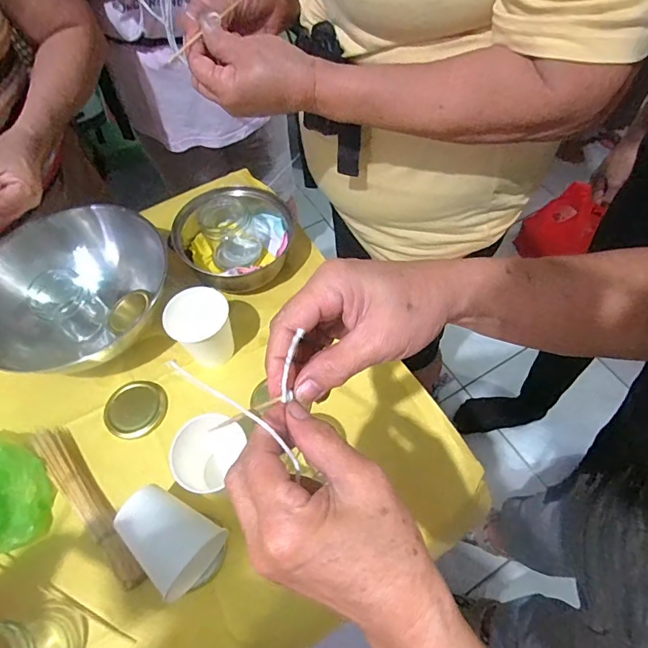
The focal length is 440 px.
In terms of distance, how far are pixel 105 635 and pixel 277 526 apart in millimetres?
347

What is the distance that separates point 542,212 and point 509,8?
41.63 inches

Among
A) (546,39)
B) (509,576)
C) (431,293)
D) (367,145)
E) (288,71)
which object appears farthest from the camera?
(509,576)

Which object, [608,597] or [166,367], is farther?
[166,367]

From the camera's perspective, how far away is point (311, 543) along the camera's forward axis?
0.639ft

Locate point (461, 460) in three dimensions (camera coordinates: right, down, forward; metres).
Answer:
(0.150, 0.150, 0.476)

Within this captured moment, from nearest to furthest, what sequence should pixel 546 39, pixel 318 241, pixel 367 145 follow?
pixel 546 39 < pixel 367 145 < pixel 318 241

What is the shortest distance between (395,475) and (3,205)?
1.666 feet

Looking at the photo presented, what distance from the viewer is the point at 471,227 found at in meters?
0.54

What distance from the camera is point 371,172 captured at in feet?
1.70

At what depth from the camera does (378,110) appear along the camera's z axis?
0.39m

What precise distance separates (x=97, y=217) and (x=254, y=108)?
275 mm

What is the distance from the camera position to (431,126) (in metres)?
0.39

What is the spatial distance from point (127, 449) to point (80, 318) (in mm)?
192

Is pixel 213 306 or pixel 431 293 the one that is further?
pixel 213 306

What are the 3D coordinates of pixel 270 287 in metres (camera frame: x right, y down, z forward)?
(-0.078, -0.053, 0.628)

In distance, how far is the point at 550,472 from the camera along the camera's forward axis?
1053mm

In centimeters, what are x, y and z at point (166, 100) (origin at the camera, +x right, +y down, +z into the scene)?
(-25.2, -35.8, 69.9)

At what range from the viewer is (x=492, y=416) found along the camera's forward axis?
1110mm

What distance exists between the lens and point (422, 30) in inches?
15.05

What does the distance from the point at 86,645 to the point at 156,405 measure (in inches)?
9.24

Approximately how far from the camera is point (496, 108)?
0.36m

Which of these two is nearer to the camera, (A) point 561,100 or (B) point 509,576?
(A) point 561,100
